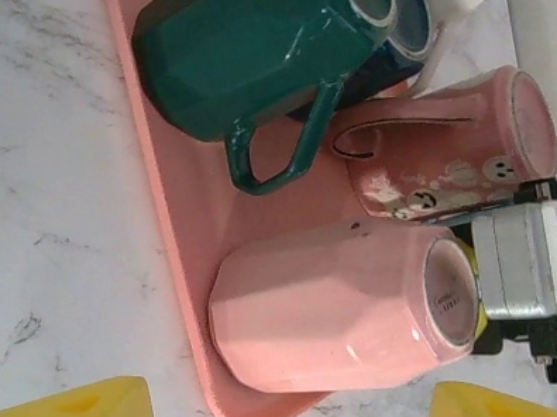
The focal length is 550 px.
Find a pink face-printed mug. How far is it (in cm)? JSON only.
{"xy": [450, 150], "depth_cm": 34.1}
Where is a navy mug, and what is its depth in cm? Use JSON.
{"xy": [396, 61], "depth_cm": 30.6}
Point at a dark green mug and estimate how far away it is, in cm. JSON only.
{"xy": [265, 33], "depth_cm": 23.0}
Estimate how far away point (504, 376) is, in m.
0.537
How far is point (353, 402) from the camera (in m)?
0.360
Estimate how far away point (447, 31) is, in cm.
37.3
